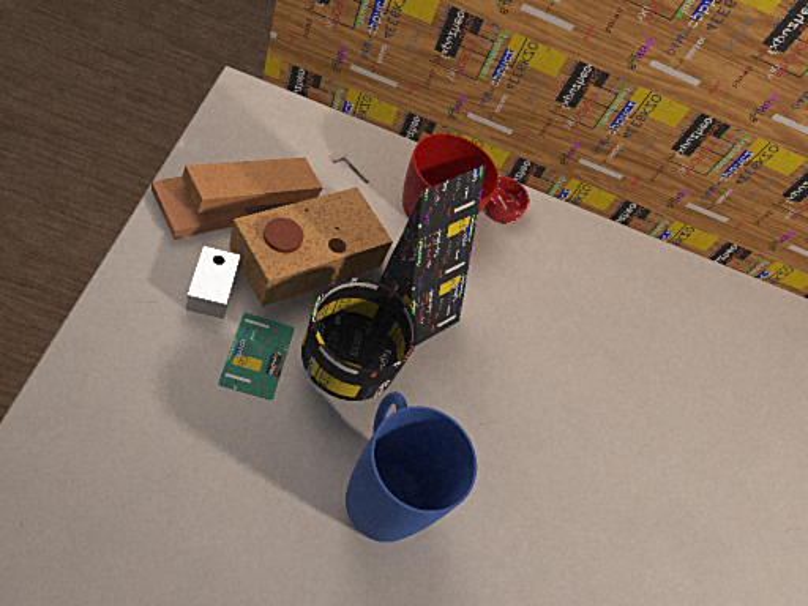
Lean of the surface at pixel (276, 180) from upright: 81°
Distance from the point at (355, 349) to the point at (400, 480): 0.144 meters
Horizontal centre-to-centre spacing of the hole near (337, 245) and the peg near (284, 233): 0.057 meters
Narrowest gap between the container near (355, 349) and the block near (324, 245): 0.034 meters
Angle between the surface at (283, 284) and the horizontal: 89°
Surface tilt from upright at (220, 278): 90°
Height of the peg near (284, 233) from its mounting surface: 0.007 meters
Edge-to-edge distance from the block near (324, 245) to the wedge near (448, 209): 0.032 meters
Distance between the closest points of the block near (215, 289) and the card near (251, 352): 0.016 meters
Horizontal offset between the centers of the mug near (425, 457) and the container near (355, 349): 0.154 meters
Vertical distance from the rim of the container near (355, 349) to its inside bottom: 0.064 meters
